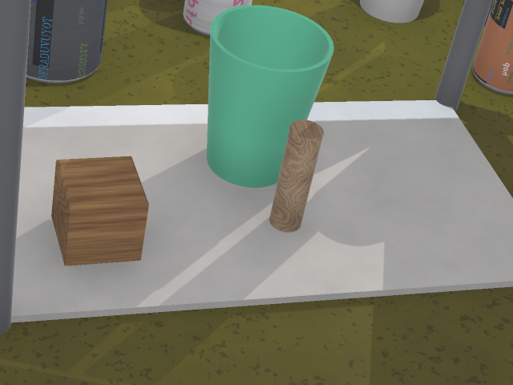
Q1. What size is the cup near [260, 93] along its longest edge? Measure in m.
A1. Looks like 0.119 m.

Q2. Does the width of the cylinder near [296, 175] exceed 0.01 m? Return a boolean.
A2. true

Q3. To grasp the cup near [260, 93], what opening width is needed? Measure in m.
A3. roughly 0.070 m

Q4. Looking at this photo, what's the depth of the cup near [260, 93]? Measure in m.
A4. Its depth is about 0.763 m.

